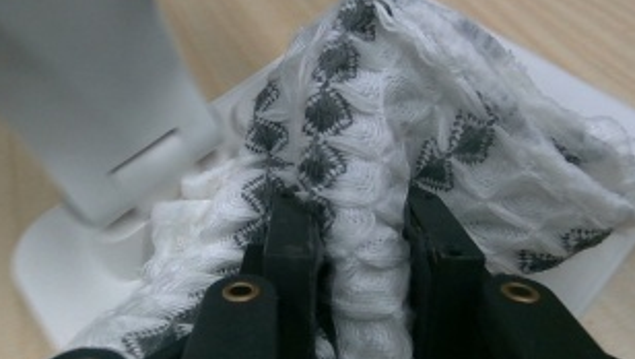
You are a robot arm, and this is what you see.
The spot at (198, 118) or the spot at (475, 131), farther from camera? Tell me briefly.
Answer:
I'd go with the spot at (198, 118).
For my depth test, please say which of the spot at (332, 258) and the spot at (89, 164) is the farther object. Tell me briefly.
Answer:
I think the spot at (89, 164).
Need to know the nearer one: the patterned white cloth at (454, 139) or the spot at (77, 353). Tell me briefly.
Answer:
The spot at (77, 353) is closer.
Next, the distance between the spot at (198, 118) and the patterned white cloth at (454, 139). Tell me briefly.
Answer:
6.0 cm
